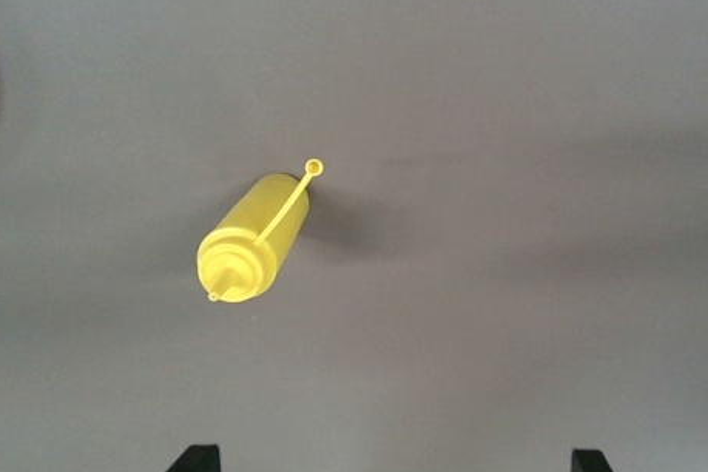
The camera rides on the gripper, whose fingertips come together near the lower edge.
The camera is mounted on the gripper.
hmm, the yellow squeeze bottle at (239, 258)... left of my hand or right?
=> With the gripper as reference, the yellow squeeze bottle at (239, 258) sits to the left.
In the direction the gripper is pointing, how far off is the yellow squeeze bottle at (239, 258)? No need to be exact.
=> In the pointing direction, the distance still to close between the jaws and the yellow squeeze bottle at (239, 258) is 0.19 metres.
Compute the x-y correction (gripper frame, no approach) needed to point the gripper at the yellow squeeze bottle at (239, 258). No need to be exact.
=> To center the yellow squeeze bottle at (239, 258) on the tool axis, the gripper moves 0.10 metres left and 0.03 metres up.
